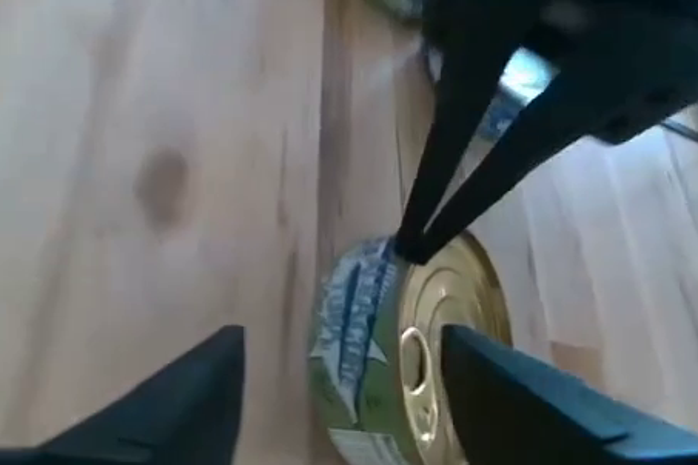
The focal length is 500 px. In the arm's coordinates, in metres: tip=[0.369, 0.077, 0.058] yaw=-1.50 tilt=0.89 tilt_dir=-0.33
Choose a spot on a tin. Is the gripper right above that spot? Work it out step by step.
Tin: pixel (407, 373)
Where the gripper would land: (240, 398)
Error right in the image ≈ 0.029 m
Error up in the image ≈ 0.000 m
Image right, in the arm's axes = (cos(yaw), sin(yaw)) = (cos(-1.50), sin(-1.50)) = (0.071, -0.997)
Image up, in the arm's axes = (-sin(yaw), cos(yaw)) = (0.997, 0.071)
Move = error right × image right + error up × image up = 0.029 × (0.071, -0.997) + 0.000 × (0.997, 0.071) = (0.002, -0.029) m
New position = tip + move = (0.369, 0.077) + (0.002, -0.029) = (0.371, 0.048) m
Distance to move = √(0.002² + (-0.029)²) = 0.029 m
Lined up (within 0.02 m)? 0.029 ≥ 0.02, so no
